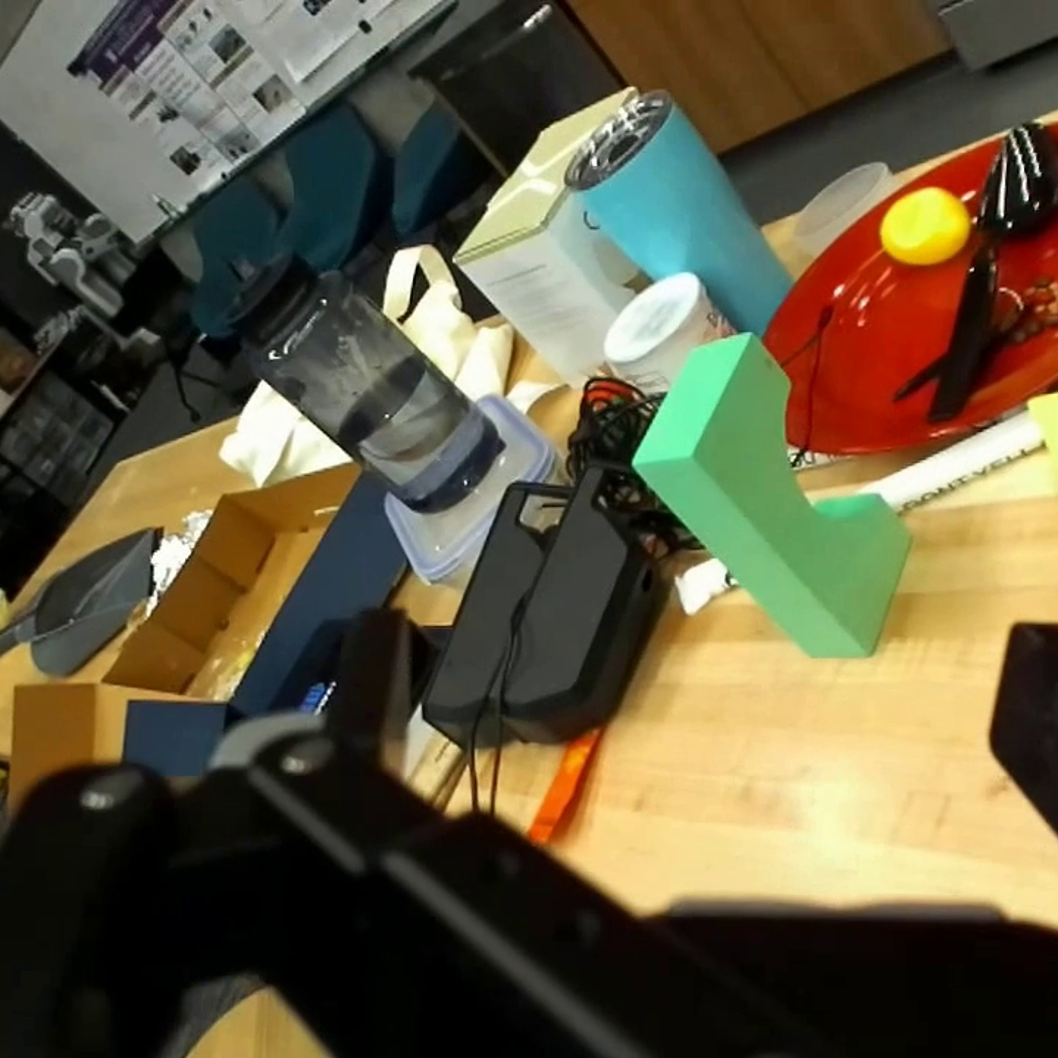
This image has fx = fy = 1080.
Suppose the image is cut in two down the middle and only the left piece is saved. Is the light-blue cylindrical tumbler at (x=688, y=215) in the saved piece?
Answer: No
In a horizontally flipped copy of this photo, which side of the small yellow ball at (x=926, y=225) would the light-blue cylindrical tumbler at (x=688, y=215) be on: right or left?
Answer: Right
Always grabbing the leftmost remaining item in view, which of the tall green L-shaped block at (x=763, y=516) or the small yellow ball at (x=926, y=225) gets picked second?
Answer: The small yellow ball
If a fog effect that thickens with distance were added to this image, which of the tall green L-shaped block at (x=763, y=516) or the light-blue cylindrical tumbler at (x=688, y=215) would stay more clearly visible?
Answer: The tall green L-shaped block
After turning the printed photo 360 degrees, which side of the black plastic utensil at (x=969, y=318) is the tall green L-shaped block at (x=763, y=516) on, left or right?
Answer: Left
